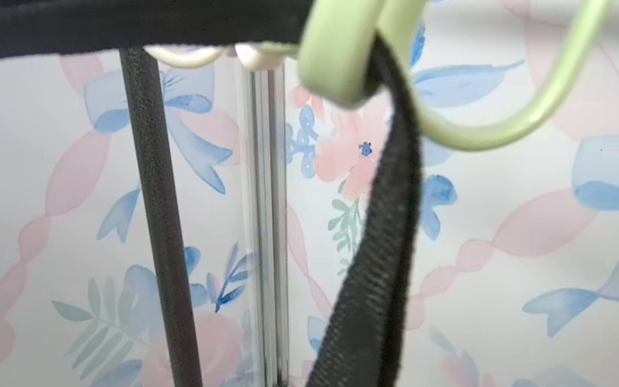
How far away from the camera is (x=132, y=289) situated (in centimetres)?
55.1

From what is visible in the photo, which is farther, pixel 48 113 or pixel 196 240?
pixel 196 240

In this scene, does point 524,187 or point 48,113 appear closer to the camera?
point 524,187

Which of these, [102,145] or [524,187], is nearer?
[524,187]

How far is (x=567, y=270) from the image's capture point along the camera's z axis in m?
0.402

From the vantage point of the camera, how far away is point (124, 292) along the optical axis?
0.544m

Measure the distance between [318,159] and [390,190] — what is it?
510 mm

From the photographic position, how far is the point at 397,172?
0.232ft

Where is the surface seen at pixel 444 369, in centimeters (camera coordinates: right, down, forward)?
(13.7, 17.0, 50.9)

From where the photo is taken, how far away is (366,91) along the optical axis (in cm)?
7.6

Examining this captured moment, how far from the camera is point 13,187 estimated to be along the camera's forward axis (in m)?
0.444

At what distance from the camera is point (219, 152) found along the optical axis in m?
0.589

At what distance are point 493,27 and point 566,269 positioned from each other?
0.605 feet

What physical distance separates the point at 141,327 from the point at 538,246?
0.422 m

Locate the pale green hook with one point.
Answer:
(363, 8)

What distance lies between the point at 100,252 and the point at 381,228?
1.636 feet

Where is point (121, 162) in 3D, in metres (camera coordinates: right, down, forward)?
(-0.187, -0.025, 0.511)

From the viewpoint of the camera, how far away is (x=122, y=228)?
20.73 inches
